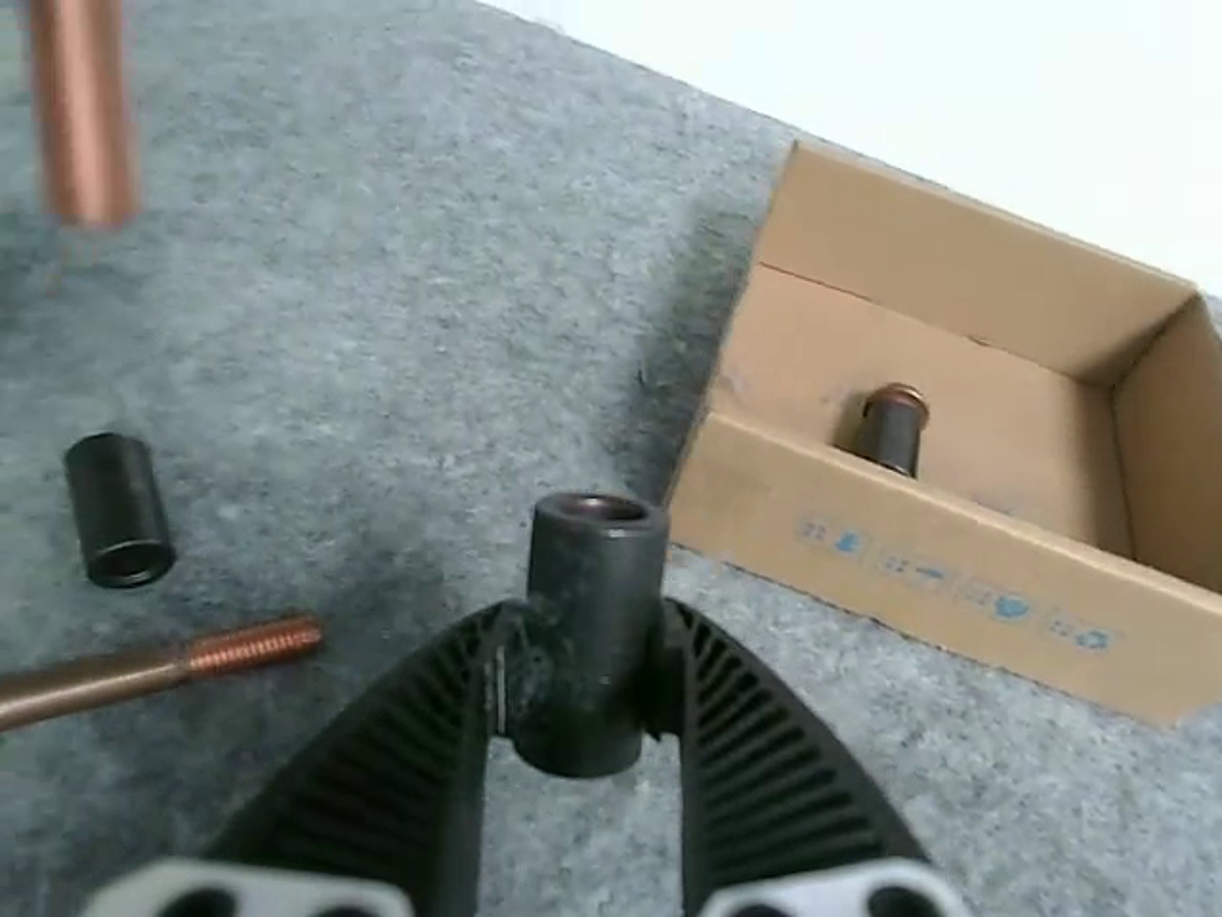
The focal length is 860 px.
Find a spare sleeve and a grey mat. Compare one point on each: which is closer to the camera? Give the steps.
Spare sleeve: pixel (117, 509), depth ≈ 19.2 cm
Grey mat: pixel (380, 287), depth ≈ 27.8 cm
Depths: 19.2 < 27.8
Closer: spare sleeve
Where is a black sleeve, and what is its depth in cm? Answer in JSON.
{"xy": [592, 554], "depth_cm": 11.1}
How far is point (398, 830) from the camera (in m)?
0.081
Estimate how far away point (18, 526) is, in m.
0.197
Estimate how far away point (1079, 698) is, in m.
0.235
